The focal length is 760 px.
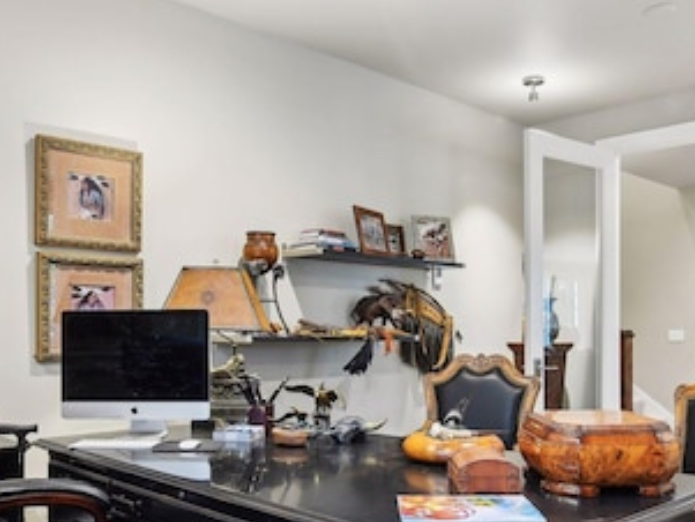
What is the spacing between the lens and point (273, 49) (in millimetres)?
4141

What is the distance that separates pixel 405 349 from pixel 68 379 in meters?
2.41

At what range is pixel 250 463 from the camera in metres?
2.12

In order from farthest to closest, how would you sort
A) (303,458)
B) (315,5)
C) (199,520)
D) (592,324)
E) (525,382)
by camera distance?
(592,324), (315,5), (525,382), (303,458), (199,520)

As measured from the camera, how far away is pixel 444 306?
4967 millimetres

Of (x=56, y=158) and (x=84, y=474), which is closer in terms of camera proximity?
(x=84, y=474)

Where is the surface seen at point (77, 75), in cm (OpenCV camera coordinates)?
(-114, -78, 337)

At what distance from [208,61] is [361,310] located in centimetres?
156

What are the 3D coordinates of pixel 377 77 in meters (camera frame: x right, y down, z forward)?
(0.19, -1.09, 4.69)

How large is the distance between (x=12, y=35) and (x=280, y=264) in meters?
1.59

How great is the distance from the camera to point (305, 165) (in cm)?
425

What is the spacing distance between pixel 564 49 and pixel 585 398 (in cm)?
212

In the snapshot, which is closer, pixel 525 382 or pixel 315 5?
pixel 525 382

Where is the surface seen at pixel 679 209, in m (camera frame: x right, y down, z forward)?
(3.11, -0.47, 7.05)

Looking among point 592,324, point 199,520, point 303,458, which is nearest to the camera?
point 199,520

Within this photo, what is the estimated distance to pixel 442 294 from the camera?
16.3 ft

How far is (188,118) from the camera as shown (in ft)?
12.3

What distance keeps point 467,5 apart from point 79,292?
87.5 inches

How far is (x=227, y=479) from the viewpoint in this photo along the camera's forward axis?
1.88 m

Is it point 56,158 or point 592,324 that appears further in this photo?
point 592,324

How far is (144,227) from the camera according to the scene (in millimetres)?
3518

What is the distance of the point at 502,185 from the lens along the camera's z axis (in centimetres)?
549

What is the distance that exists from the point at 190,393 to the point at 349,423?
0.57 m
